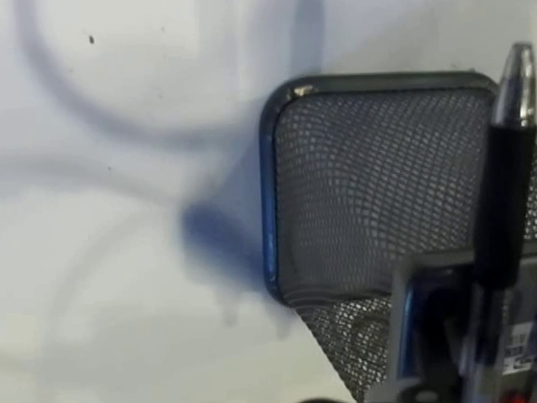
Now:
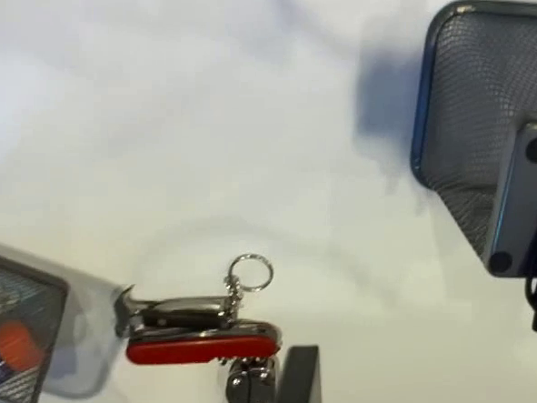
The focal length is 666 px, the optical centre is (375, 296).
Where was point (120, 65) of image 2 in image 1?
out of view
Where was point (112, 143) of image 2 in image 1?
out of view
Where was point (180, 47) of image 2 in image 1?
out of view
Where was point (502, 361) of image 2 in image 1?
out of view
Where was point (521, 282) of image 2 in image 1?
hidden
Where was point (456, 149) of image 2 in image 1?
[321, 260]
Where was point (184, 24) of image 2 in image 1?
out of view
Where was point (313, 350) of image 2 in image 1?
moved
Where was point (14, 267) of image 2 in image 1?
out of view
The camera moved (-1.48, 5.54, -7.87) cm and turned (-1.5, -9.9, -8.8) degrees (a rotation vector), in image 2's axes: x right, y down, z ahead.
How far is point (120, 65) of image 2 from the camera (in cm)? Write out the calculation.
In image 1: out of view, so can't triangulate
Depth by eye ≈ 31.5 cm
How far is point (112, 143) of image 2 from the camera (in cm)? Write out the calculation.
In image 1: out of view, so can't triangulate
Depth by eye ≈ 33.8 cm
